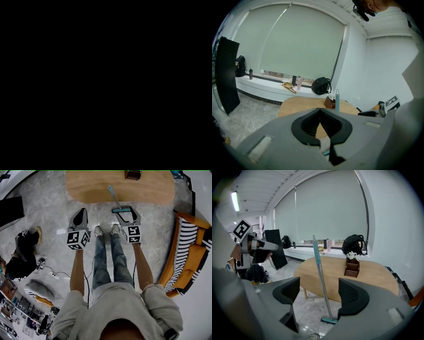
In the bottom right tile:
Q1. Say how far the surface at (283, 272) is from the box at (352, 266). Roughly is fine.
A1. ~55 in

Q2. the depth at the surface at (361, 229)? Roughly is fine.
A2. ~29 in

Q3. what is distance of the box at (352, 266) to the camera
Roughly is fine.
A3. ~13 in

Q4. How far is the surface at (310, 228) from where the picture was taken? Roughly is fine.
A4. ~46 in

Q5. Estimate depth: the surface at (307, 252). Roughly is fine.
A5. ~48 in

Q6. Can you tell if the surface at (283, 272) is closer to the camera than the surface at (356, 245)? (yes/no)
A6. No

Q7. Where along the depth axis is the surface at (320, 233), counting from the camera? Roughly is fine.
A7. ~44 in

